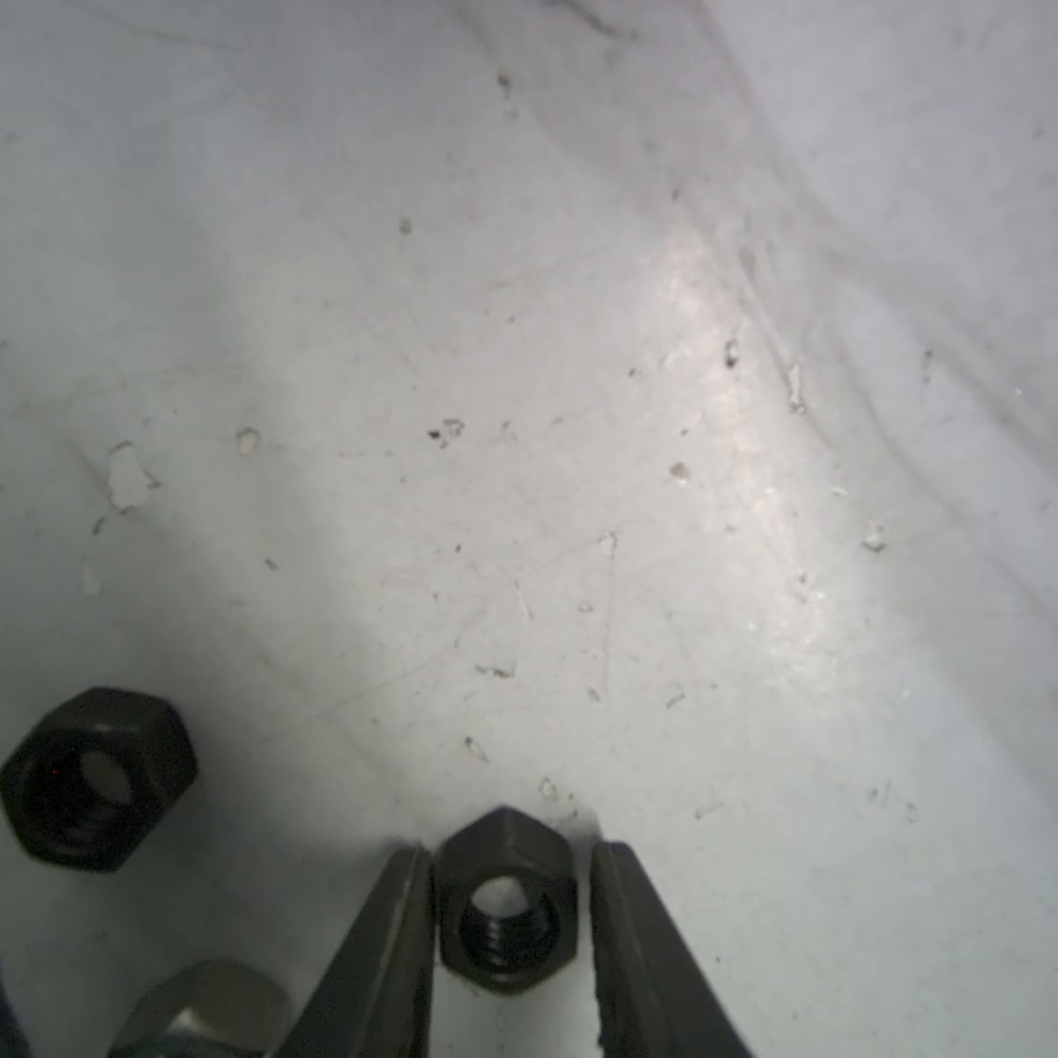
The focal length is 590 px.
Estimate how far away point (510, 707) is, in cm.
9.2
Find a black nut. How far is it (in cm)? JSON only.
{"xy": [93, 777], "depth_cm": 8.6}
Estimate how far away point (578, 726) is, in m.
0.09
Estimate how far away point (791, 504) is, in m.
0.09
